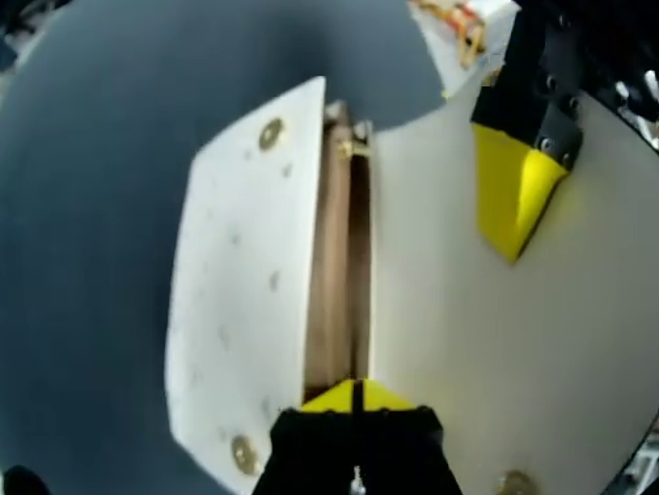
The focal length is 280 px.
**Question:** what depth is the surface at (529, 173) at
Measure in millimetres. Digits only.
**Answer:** 61

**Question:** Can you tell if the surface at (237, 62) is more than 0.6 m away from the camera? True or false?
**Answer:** False

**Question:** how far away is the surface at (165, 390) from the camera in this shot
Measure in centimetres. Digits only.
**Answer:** 16.6

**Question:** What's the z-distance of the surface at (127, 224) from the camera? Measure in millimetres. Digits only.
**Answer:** 179

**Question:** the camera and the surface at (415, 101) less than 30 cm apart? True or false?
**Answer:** False

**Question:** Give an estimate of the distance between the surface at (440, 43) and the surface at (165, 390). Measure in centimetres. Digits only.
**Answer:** 299.9

